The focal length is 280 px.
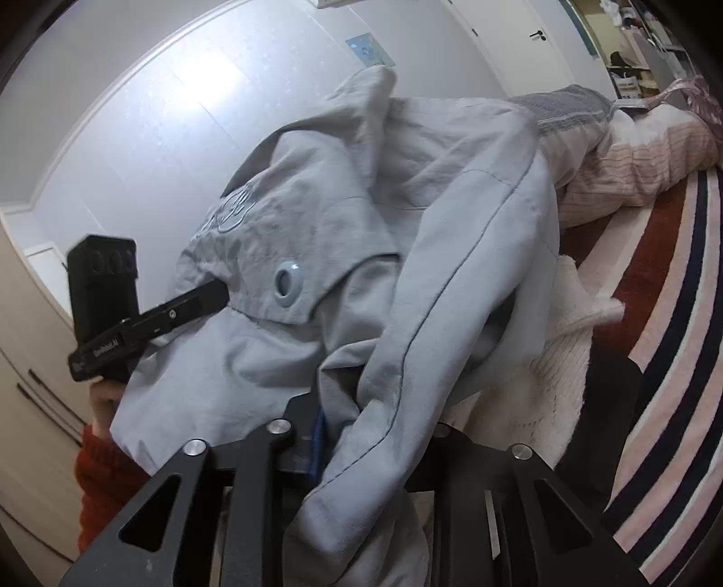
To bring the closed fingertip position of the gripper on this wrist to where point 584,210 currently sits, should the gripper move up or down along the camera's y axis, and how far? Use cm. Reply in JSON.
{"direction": "up", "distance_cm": 20.5}

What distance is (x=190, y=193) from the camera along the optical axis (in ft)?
5.23

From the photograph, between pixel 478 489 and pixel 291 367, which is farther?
pixel 291 367

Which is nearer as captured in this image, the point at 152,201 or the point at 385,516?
the point at 385,516

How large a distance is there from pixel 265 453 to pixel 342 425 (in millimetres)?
27

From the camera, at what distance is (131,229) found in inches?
58.77

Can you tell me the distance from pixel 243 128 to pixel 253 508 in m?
2.18

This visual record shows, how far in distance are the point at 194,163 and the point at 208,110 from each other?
431 mm

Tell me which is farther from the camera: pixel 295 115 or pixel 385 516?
pixel 295 115

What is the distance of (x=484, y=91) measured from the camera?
2.08 metres

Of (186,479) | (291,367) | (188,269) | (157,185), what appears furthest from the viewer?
(157,185)

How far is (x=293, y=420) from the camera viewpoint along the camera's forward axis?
0.08m

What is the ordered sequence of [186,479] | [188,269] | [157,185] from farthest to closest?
[157,185] > [188,269] > [186,479]

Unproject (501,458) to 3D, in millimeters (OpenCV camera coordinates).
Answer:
(42, 43, 62)

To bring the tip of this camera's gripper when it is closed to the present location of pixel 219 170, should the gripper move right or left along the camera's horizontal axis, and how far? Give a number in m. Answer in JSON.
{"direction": "left", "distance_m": 0.960}

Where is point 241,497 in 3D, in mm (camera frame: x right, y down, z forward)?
(-25, 43, 48)

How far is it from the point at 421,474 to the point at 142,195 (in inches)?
88.71

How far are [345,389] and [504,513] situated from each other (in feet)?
0.20

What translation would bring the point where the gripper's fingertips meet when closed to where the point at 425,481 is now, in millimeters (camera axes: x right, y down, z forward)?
(19, 15, -61)

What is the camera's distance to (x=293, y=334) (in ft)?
0.36

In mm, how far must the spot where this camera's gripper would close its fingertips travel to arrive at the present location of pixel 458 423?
59

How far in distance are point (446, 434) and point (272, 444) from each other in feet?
0.17

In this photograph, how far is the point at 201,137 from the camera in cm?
149.0

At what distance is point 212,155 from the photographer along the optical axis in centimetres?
156.7

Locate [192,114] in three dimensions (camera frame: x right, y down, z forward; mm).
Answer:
(-1184, -1401, 1398)

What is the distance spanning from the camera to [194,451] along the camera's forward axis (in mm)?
63

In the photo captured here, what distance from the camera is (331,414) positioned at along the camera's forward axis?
0.08 metres
